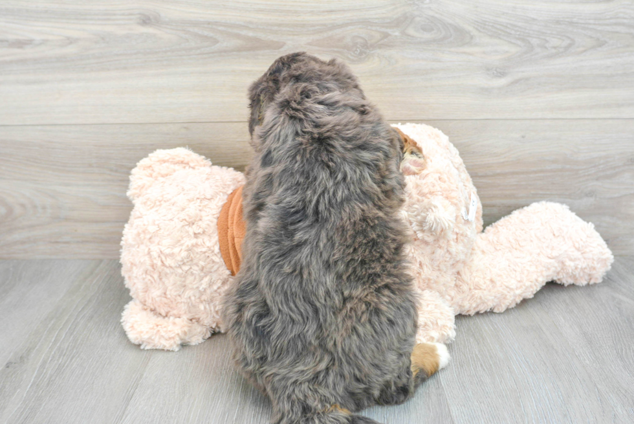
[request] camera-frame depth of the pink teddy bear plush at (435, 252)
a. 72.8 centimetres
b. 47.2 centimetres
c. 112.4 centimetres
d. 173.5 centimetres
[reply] a.
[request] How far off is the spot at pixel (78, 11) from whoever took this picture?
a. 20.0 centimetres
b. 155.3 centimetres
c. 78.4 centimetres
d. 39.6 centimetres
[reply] c.
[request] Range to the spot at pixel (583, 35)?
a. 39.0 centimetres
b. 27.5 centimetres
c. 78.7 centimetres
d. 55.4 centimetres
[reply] c.
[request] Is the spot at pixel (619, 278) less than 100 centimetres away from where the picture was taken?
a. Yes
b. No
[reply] a.
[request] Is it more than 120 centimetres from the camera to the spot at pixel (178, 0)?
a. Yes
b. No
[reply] b.
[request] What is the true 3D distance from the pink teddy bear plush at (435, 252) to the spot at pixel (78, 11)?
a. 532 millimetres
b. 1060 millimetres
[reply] a.
